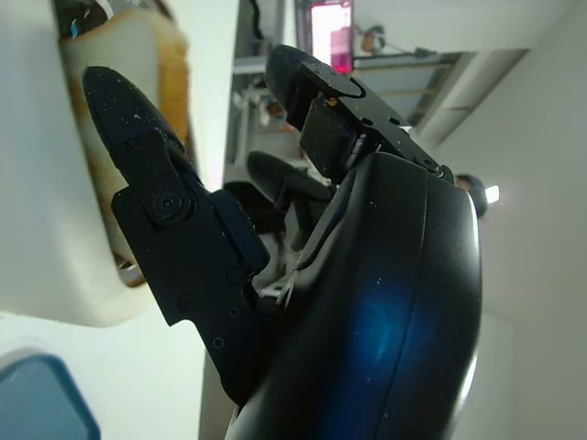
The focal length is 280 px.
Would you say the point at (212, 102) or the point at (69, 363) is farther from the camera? The point at (212, 102)
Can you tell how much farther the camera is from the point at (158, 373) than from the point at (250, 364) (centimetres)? Approximately 38.2 cm
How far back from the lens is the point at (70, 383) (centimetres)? Approximately 27.6 cm
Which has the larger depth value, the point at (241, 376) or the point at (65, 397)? The point at (65, 397)
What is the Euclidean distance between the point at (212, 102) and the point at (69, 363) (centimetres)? Approximately 48.7 cm
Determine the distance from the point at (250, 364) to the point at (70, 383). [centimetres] Approximately 32.5 cm
